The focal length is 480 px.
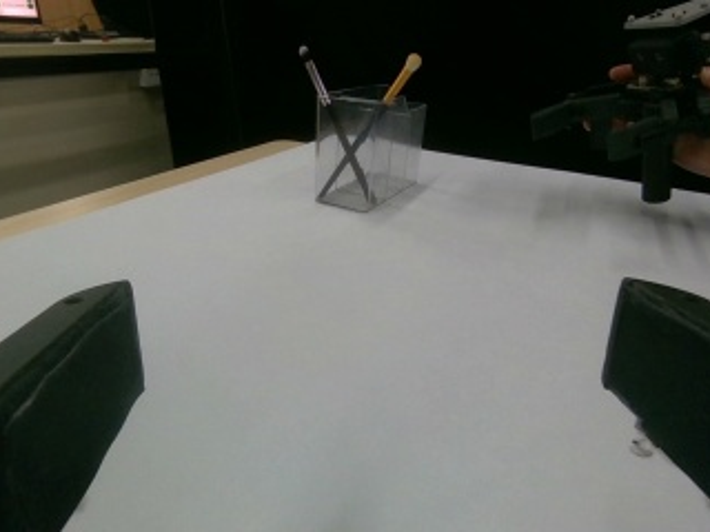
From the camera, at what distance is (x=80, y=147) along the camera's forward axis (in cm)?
156.8

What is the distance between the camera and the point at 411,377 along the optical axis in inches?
9.91

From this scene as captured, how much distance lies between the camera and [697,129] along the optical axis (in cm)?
37.2

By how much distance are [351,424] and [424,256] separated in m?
0.19

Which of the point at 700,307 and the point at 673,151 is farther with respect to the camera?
the point at 673,151

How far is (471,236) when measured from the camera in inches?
16.66

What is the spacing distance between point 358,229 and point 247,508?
0.28 meters

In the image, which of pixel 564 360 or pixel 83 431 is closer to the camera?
pixel 83 431

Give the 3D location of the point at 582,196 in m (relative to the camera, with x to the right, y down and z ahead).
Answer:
(0.248, -0.077, 0.542)

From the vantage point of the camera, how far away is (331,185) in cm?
46.0

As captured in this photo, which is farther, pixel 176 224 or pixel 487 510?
pixel 176 224

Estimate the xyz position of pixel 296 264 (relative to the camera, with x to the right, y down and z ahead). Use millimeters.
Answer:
(-44, -1, 353)

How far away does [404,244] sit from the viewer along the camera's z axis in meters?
0.40

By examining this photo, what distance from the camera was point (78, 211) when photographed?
46.5cm

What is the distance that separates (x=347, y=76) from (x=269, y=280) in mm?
953

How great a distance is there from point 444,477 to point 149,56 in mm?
1490

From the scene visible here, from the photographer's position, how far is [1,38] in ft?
4.39

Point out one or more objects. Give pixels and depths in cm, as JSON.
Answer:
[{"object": "organizer", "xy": [369, 151], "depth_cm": 43.3}]
